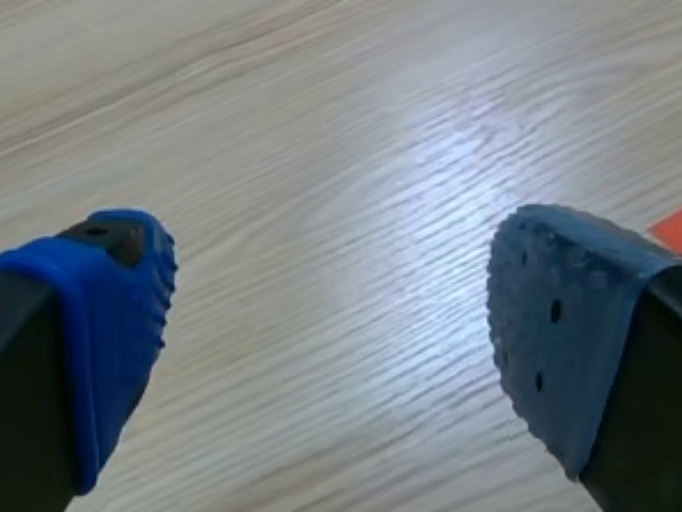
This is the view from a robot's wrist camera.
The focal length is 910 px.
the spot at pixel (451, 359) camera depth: 30.1 cm
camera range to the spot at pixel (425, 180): 34.1 cm
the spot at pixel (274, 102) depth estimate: 36.7 cm
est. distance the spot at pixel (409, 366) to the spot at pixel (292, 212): 7.5 cm
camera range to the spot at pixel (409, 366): 30.1 cm
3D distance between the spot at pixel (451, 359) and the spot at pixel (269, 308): 6.4 cm
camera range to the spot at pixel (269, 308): 31.6 cm
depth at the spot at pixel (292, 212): 33.7 cm
